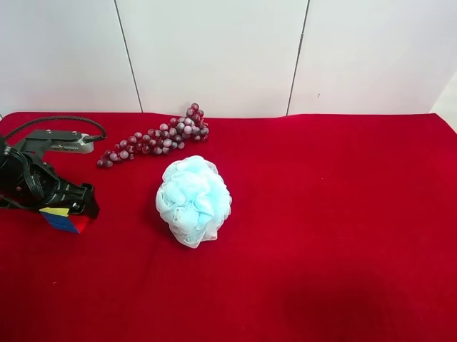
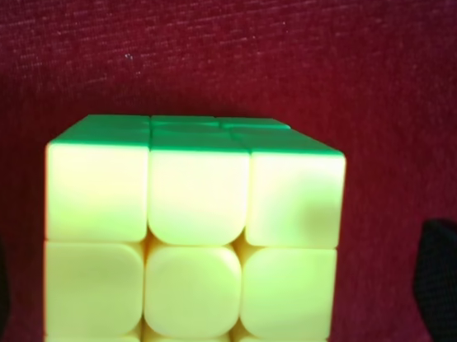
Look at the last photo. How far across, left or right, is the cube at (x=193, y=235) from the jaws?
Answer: Left 0.4 centimeters.
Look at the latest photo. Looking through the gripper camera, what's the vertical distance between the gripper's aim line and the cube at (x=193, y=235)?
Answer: Up 1.6 centimeters.
